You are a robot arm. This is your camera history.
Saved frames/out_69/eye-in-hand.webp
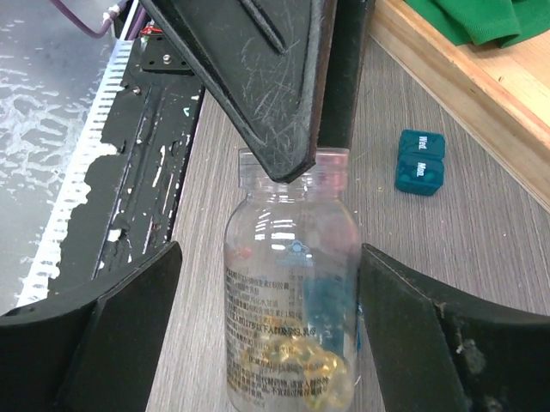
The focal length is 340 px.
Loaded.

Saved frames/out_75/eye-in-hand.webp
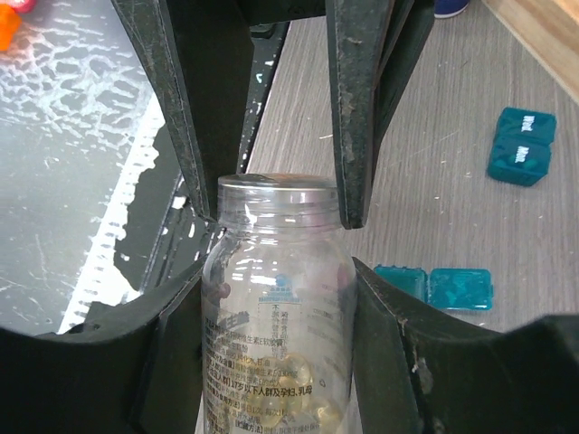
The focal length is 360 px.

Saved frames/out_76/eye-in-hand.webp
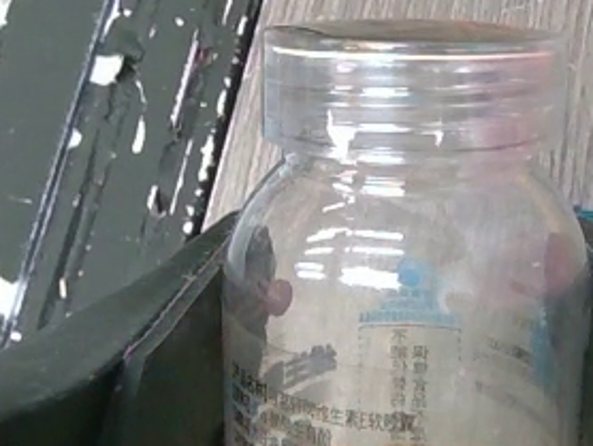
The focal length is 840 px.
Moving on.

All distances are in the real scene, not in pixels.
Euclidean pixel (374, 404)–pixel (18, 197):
273 mm
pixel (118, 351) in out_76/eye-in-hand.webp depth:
90 mm
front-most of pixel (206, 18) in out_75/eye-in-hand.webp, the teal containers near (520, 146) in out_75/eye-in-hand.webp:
Pixel (206, 18) in out_75/eye-in-hand.webp
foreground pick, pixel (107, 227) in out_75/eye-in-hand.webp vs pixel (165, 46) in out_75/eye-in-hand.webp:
Pixel (165, 46) in out_75/eye-in-hand.webp
